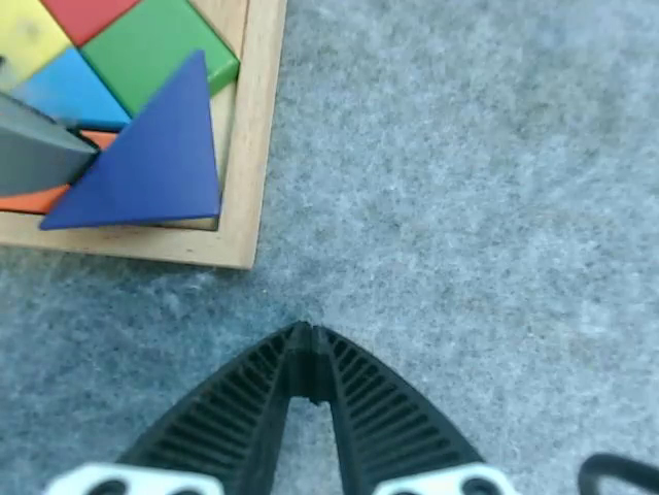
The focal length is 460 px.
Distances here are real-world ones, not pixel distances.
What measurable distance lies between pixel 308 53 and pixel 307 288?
74 millimetres

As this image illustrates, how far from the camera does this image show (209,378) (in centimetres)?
9.8

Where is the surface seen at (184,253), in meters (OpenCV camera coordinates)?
(-0.044, 0.001, 0.132)

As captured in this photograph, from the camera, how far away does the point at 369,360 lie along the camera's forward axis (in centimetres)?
10.2

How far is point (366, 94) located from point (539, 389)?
101mm

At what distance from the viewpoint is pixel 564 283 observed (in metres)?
0.135

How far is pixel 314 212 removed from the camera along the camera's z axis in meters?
0.141

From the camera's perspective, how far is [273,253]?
140 millimetres

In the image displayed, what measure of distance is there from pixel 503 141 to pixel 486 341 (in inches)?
2.37

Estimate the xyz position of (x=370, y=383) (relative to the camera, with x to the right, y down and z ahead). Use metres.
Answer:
(0.006, 0.028, 0.095)

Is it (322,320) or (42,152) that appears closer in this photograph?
(42,152)

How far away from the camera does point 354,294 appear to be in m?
0.137

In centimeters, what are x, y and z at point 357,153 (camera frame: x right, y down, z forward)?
(0.5, -2.9, 14.3)

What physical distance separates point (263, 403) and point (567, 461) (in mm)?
90

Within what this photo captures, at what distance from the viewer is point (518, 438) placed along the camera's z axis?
12.9cm

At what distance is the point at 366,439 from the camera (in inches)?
3.20

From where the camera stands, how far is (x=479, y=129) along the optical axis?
5.61 inches

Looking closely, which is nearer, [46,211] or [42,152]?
[42,152]

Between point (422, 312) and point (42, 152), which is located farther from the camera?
point (422, 312)

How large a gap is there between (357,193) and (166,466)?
0.091 m

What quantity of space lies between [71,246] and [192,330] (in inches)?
1.62
